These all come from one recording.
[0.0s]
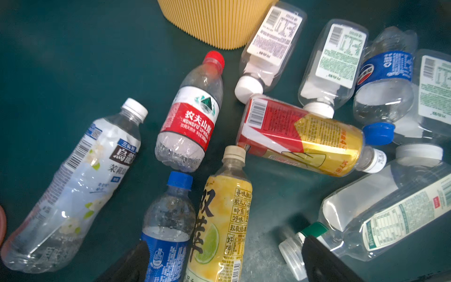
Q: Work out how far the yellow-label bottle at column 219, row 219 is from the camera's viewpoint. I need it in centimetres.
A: 16.6
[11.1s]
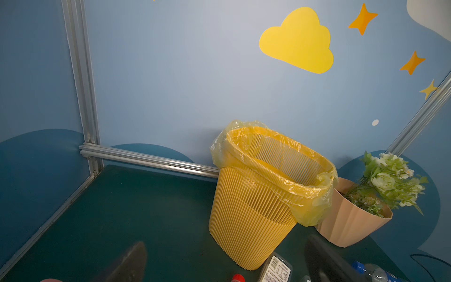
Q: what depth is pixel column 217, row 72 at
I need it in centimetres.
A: 48.1
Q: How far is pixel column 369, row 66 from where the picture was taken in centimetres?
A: 51.3
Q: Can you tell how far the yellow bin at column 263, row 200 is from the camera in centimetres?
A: 32.5
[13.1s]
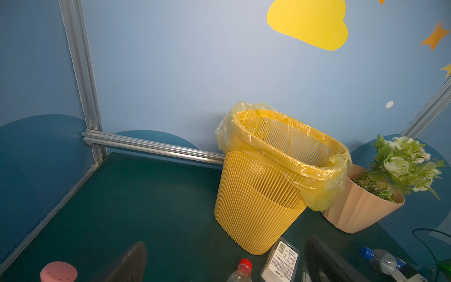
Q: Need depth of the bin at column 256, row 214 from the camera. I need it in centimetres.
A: 36.1
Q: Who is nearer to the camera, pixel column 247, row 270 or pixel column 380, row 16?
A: pixel column 247, row 270
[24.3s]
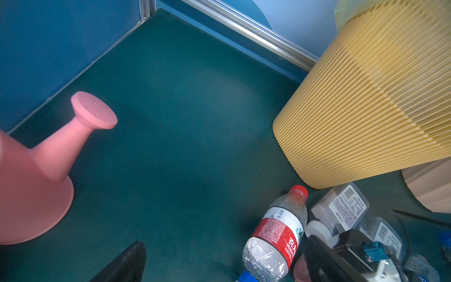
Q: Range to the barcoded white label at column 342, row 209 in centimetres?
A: 30.5
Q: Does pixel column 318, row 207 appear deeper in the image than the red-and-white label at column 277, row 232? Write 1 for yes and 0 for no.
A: 1
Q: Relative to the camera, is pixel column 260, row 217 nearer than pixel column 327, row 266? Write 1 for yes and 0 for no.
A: 0
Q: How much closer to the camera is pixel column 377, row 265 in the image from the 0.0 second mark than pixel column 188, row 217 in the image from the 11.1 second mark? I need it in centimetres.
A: 29.7
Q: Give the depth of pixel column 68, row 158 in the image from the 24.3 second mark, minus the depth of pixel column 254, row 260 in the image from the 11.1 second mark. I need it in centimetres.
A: -23.9
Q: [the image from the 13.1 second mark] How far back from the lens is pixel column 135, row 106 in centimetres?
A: 51.9
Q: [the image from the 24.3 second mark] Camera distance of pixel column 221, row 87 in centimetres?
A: 39.5
